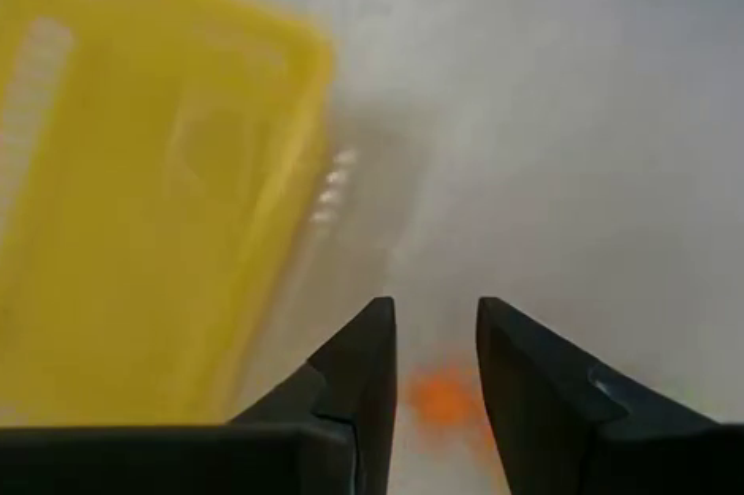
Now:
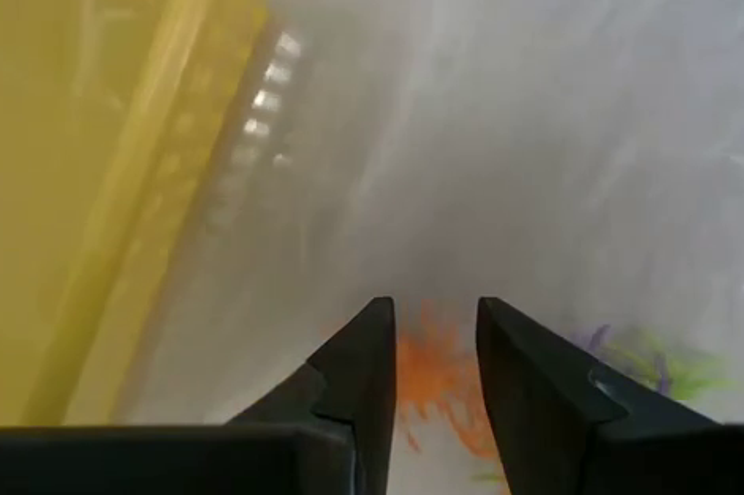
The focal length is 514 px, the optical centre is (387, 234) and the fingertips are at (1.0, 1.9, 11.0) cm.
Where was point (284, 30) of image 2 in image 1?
[341, 145]
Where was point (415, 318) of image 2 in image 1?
[443, 355]
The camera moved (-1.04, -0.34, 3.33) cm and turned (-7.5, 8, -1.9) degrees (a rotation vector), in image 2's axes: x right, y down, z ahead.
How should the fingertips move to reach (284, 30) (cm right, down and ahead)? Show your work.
Match in image 1: (341, 145)
Lens distortion: small
With the camera's turn undone = (341, 145) rotated by (7.5, -8, 1.9) degrees = (269, 68)
Disparity in y = 68 - 30 = 38 px
Pixels from centre = 68 - 234 = -166 px
Depth = (focal length * move down - pixels from centre * move ahead) / disparity = (514 * (-0.34) - (-166) * 3.33) / 38 = (-174.76 - (-552.78)) / 38 = 378.02 / 38 = 9.9 cm
Right of the camera = (x - centre x) * depth / focal length = (284 - 387) * 9.9 / 514 = -2.0 cm
Down from the camera = (y - centre y) * depth / focal length = (30 - 234) * 9.9 / 514 = -3.9 cm
From the fingertips = (right, down, depth) - fingertips = (-2.0, -3.9, 9.9) - (1.0, 1.9, 11.0) = (-3.0, -5.8, -1.1) cm
Between the fingers? no
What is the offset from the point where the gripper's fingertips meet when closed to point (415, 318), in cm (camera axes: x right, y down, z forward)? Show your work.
Match in image 1: (443, 355)
Lens distortion: small
With the camera's turn undone = (443, 355) rotated by (7.5, -8, 1.9) degrees = (368, 286)
Disparity in x = 368 - 415 = -47 px
Pixels from centre = 368 - 387 = -19 px
Depth = (focal length * move right - pixels from centre * move ahead) / disparity = (514 * (-1.04) - (-19) * 3.33) / (-47) = (-534.56 - (-63.27)) / (-47) = -471.29 / (-47) = 10.0 cm
Right of the camera = (x - centre x) * depth / focal length = (415 - 387) * 10.0 / 514 = 0.5 cm
Down from the camera = (y - centre y) * depth / focal length = (318 - 234) * 10.0 / 514 = 1.6 cm
From the fingertips = (right, down, depth) - fingertips = (0.5, 1.6, 10.0) - (1.0, 1.9, 11.0) = (-0.5, -0.3, -1.0) cm
Between the fingers? yes
